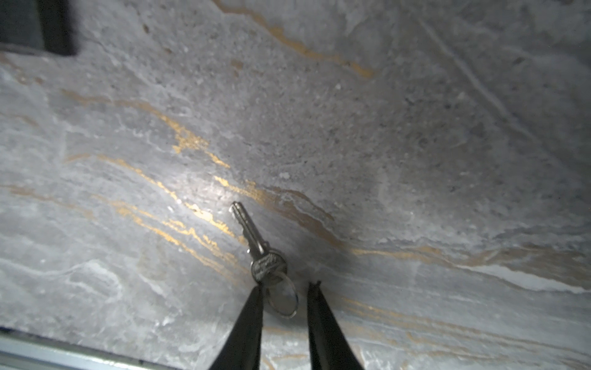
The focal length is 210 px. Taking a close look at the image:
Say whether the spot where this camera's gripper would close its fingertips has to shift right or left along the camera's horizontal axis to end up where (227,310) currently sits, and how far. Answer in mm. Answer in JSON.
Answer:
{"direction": "left", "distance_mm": 27}

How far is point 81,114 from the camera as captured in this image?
0.263 ft

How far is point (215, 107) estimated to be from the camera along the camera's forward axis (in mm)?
78

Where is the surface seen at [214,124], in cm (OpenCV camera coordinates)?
(-2.7, -2.0, 7.9)

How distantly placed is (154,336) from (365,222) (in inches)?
4.67

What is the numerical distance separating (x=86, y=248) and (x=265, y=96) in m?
0.104

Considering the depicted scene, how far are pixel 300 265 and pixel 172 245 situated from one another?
0.058m

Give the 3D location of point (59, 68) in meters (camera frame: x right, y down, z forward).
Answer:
(-0.084, -0.039, 0.076)

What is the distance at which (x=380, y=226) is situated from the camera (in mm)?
87

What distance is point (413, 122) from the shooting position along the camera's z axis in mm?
77

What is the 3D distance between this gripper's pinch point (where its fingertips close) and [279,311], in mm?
10

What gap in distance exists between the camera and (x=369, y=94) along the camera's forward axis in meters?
0.075

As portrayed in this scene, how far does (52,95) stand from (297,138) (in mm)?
95

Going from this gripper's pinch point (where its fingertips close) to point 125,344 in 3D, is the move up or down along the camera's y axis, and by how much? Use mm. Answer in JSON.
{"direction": "down", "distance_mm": 30}

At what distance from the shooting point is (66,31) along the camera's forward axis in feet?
0.239

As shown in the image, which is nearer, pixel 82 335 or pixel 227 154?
pixel 227 154

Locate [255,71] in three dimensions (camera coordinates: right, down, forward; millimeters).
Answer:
(-11, -37, 75)

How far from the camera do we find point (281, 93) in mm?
76

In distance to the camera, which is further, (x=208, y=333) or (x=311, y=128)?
(x=208, y=333)

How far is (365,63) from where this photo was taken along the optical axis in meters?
0.073

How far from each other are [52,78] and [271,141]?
8.5cm

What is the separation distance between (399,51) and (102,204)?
0.130 meters

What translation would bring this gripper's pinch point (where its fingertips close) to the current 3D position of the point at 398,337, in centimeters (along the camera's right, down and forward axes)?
(5.7, 2.1, 0.6)

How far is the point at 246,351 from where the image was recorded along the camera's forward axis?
0.060 meters

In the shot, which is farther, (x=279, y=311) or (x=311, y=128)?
(x=279, y=311)
